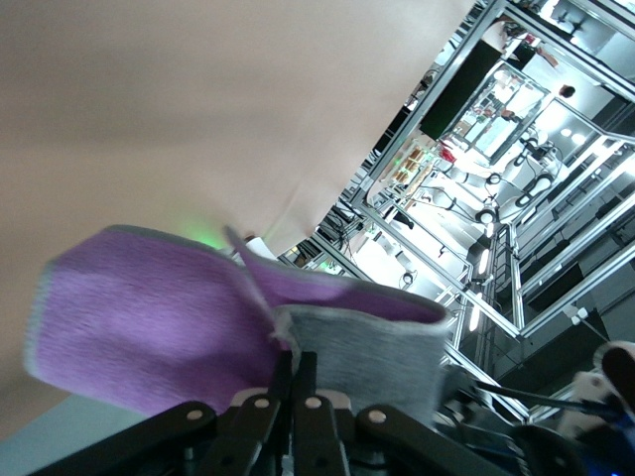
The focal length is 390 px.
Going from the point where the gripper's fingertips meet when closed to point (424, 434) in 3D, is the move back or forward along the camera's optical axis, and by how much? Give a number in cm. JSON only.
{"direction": "back", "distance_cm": 6.3}

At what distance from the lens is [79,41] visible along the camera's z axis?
0.292m

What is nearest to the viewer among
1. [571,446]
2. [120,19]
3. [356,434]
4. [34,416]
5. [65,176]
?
[356,434]

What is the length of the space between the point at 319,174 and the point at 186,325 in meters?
0.958

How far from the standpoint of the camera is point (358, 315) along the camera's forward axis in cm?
15.8

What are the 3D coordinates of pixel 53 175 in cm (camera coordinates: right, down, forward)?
(-24.9, -6.3, 35.5)

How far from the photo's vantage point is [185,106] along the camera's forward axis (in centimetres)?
43.9

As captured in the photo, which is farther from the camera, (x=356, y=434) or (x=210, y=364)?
(x=210, y=364)

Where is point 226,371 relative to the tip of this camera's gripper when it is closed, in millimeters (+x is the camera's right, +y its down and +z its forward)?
(-31, -5, 5)

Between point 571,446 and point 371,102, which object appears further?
point 371,102

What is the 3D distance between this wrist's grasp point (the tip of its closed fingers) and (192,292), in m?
0.062

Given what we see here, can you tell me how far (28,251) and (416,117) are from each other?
1922 mm

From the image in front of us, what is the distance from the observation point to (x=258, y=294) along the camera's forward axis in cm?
17.2

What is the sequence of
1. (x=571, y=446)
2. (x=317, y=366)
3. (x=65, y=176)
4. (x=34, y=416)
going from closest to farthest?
(x=317, y=366) → (x=571, y=446) → (x=65, y=176) → (x=34, y=416)

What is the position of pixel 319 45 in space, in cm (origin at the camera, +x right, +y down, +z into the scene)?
(-0.1, -30.7, 59.4)

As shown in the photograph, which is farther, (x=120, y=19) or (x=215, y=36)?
(x=215, y=36)

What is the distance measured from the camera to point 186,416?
108mm

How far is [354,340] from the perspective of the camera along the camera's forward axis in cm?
15.7

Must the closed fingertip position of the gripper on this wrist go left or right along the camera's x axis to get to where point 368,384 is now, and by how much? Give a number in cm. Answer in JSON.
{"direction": "right", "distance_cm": 3.0}

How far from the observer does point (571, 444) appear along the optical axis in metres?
0.232

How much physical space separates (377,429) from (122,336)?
12.2 centimetres

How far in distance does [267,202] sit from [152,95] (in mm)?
510

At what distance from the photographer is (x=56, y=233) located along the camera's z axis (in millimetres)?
409

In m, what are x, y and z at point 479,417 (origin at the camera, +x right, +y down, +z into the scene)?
(0.106, 0.117, 0.255)

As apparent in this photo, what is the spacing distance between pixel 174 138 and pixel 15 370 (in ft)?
1.277

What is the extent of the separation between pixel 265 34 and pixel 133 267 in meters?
0.399

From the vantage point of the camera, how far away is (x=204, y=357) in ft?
0.555
